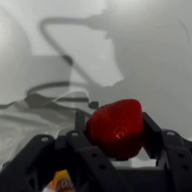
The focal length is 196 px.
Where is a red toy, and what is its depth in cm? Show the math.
Position in the image: (117, 130)
Opposite edges: (112, 102), (115, 159)
Apparent size = √((115 - 112)² + (159 - 102)²) = 57 px
Physical size ≈ 3.9 cm
Depth = focal length · physical size / apparent size = 196 · 3.9 / 57 = 13.4 cm
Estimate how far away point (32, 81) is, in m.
0.233
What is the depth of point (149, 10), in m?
0.214
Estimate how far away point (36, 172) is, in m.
0.097
